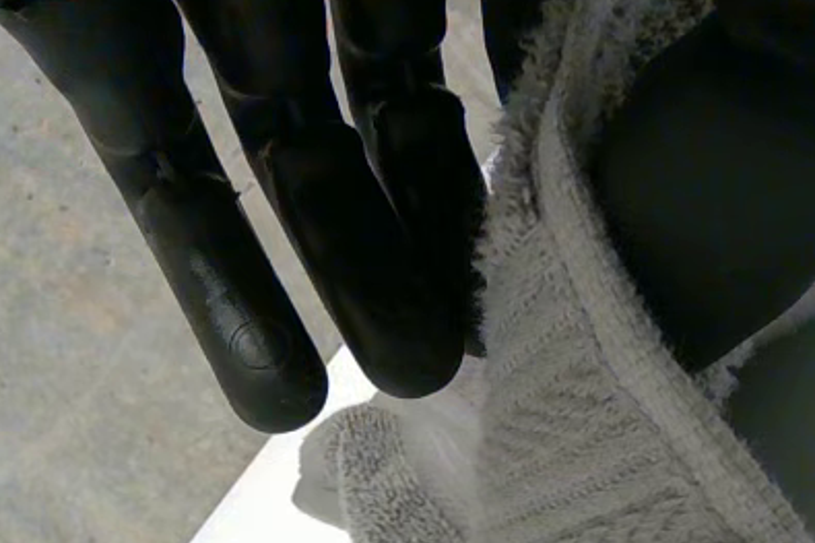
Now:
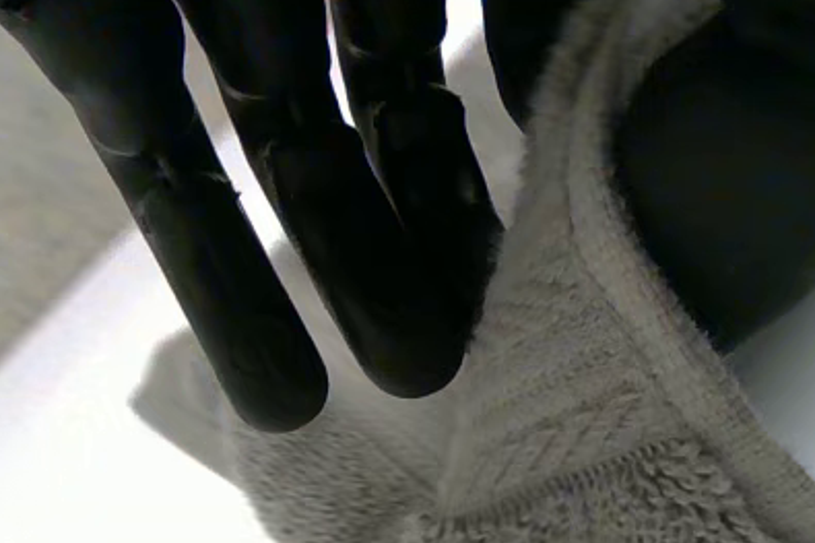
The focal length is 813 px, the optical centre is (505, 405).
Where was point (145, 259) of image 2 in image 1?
[357, 375]
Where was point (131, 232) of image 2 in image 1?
[340, 350]
